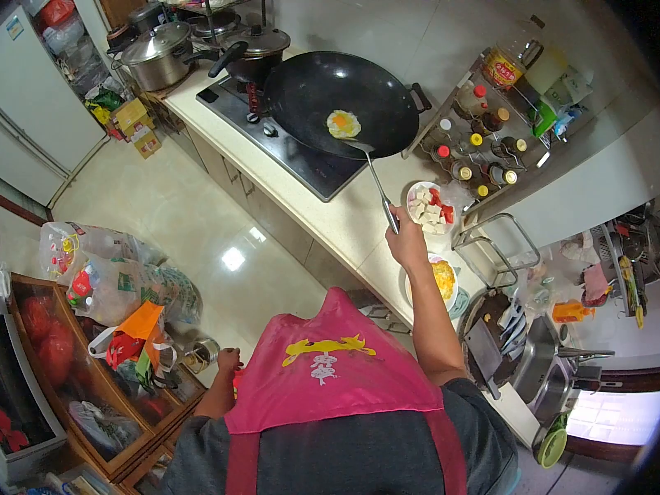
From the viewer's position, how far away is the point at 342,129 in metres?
0.75

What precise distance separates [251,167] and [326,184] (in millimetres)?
244

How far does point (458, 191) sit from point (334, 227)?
0.44m

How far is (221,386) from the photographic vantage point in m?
0.52

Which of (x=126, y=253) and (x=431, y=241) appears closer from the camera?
(x=431, y=241)

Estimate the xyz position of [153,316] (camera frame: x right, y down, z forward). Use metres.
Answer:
(-0.711, 0.279, 0.820)

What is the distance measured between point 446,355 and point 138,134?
2063 mm

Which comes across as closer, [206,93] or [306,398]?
[306,398]

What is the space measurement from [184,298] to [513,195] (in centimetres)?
154.2

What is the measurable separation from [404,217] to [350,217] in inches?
11.37

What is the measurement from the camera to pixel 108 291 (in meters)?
0.67

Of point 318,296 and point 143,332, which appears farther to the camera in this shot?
point 318,296

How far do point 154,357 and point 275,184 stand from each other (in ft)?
2.52

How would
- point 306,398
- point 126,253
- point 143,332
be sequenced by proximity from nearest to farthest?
point 306,398 < point 143,332 < point 126,253

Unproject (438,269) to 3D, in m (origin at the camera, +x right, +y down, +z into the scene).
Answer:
(0.340, 0.068, 0.739)

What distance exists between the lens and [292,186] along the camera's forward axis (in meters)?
0.75

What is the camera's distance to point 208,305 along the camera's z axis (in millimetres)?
1372

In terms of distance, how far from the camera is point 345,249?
28.82 inches

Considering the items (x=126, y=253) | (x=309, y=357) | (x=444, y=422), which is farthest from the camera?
(x=126, y=253)

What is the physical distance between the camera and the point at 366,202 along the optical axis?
2.551ft

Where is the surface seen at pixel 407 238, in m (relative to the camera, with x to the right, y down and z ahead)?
(0.149, -0.018, 0.471)

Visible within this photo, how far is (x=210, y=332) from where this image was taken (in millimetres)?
1350

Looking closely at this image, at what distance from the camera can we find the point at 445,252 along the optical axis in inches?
31.63
